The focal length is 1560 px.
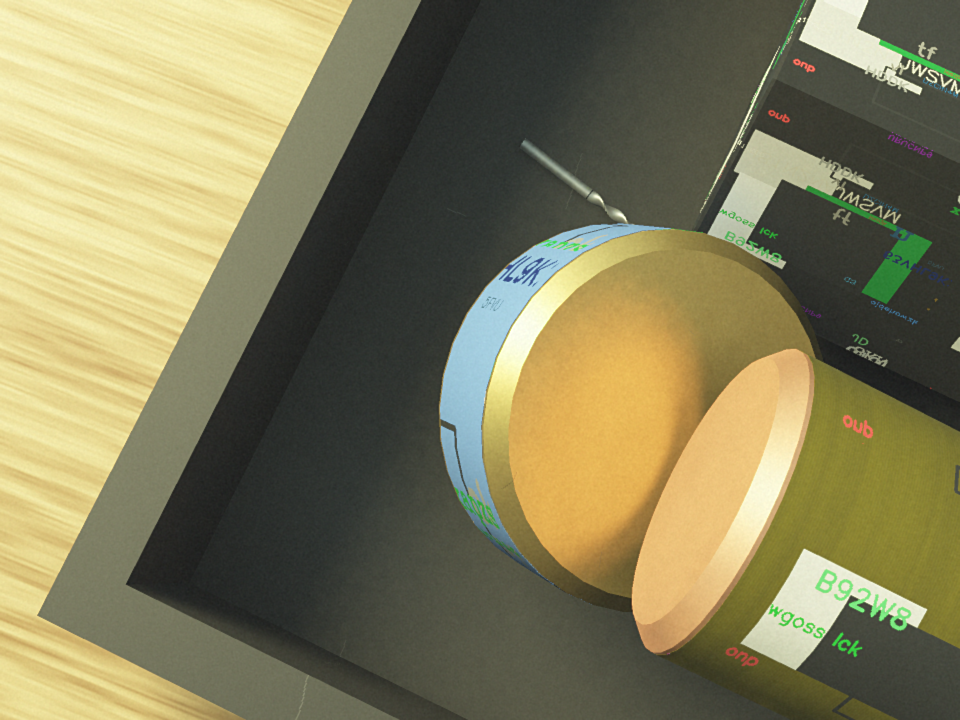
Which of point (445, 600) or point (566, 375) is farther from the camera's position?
point (445, 600)

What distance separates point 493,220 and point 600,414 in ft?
0.322

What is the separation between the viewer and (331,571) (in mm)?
402

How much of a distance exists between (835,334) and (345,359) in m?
0.125

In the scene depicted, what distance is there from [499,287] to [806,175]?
0.071 metres

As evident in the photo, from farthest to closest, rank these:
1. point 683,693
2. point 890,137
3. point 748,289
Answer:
point 683,693 → point 748,289 → point 890,137

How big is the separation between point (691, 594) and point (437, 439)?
13.3 centimetres

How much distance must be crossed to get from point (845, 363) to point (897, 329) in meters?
0.045

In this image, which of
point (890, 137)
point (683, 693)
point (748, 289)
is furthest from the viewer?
point (683, 693)

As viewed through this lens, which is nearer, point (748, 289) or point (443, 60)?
point (748, 289)

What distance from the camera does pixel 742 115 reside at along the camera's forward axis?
0.418 metres

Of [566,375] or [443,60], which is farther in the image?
[443,60]

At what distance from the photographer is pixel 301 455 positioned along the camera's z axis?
40.6cm

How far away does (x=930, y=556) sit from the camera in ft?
0.916

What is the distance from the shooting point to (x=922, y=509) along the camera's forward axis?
0.923 ft

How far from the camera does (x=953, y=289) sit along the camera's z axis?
347 mm

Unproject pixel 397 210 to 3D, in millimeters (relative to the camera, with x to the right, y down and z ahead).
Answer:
(-22, -40, 414)

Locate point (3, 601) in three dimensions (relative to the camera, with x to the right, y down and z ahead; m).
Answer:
(-0.123, 0.062, 0.404)

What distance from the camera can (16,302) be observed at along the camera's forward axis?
41.4 centimetres

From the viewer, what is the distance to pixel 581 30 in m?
0.421

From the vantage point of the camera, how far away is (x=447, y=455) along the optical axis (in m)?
0.350

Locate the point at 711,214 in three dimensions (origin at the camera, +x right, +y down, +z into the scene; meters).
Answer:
(0.053, -0.034, 0.360)

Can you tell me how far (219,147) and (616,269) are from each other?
0.459 feet
